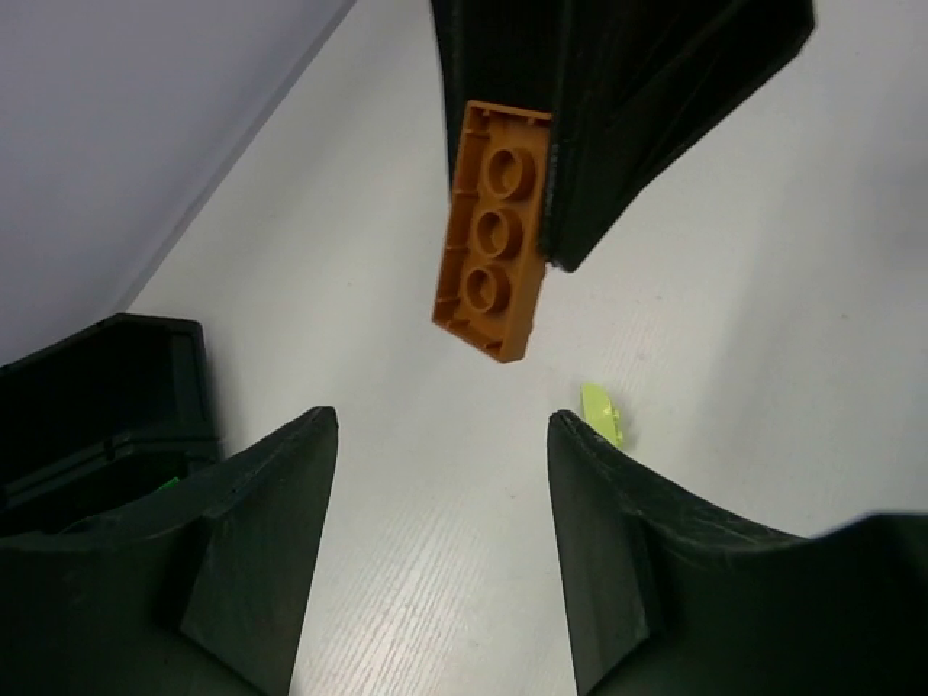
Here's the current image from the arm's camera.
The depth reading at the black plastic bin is 51.3 cm.
